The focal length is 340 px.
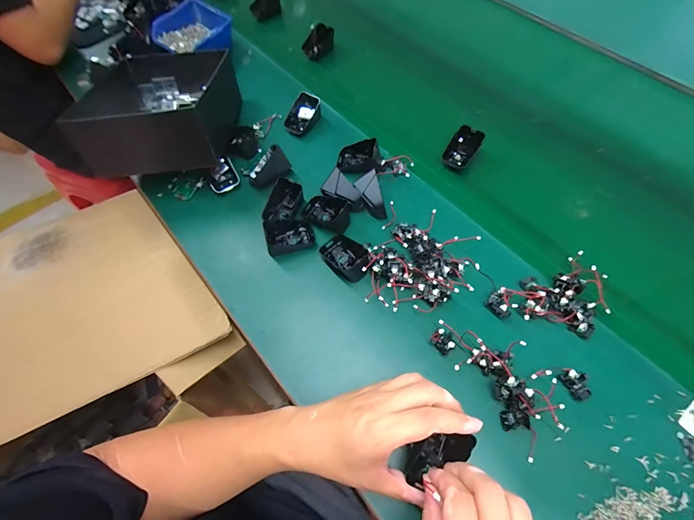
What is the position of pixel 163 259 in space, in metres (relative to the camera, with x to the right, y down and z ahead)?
(-0.333, -0.001, 0.615)

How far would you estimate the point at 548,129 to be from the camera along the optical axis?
23.14 inches

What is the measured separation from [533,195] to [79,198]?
116.9 cm

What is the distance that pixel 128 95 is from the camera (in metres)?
0.563

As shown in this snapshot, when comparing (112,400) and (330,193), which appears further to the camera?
(112,400)

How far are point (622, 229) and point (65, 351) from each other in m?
0.864

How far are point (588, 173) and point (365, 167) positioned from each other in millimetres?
350

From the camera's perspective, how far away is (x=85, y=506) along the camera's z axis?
0.272 meters

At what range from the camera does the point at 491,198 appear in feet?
1.739

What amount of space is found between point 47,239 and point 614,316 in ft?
3.103

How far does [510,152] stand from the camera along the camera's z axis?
0.562m

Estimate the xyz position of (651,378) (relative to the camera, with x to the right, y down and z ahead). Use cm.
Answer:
(35.4, 13.7, 39.4)

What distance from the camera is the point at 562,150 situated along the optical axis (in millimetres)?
560

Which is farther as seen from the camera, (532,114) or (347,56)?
(347,56)

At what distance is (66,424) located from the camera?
2.342ft

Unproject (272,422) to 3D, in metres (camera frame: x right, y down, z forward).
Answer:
(-0.075, 0.163, 0.340)

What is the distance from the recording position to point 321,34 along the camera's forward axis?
67.3cm

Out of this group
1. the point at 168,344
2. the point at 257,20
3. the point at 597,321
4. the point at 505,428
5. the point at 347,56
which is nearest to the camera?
the point at 505,428

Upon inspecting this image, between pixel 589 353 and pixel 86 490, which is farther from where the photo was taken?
pixel 589 353

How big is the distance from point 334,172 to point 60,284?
511mm

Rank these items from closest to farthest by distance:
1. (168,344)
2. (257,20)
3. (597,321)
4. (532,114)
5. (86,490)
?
(86,490) → (597,321) → (168,344) → (532,114) → (257,20)

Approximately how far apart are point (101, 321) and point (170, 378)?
6.20 inches

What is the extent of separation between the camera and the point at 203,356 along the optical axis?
1.807 ft
